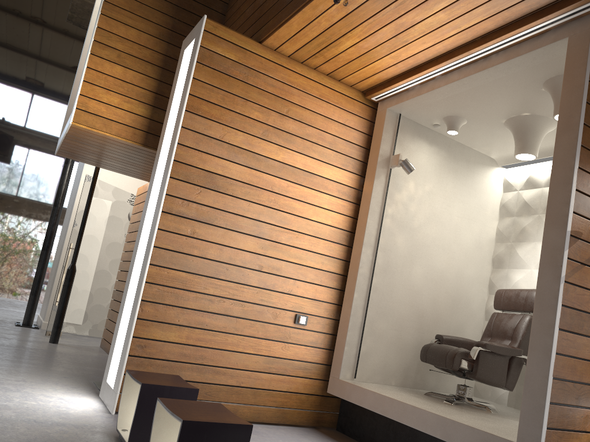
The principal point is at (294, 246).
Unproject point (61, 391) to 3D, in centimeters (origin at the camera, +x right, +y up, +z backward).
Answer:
(-182, -113, -398)

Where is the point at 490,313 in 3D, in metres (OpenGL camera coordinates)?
(1.98, -0.68, -5.18)

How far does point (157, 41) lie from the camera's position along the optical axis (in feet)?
16.4

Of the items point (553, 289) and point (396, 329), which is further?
point (396, 329)

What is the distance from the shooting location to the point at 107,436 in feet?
10.1

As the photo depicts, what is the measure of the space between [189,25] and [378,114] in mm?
2141

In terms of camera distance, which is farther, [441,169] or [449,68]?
[441,169]

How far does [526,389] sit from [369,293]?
1.79 m

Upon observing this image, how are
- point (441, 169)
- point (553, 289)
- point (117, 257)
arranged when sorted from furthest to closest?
point (117, 257), point (441, 169), point (553, 289)

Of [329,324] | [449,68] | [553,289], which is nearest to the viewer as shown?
[553,289]

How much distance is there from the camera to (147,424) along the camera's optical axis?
2874 millimetres

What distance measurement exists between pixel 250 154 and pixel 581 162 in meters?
2.37

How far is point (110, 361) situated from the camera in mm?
4018

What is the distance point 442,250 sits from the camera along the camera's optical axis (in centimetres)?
496

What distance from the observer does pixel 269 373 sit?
4.22 meters

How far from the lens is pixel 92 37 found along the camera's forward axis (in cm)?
469

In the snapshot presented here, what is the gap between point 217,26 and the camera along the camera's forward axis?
4043mm

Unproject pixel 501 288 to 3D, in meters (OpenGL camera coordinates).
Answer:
(2.08, -0.42, -5.15)

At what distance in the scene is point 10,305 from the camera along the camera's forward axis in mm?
10724

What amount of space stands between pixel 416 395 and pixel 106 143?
12.3 ft

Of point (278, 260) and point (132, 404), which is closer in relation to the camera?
point (132, 404)

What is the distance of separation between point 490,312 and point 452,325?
0.48 m

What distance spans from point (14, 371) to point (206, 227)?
2151 millimetres
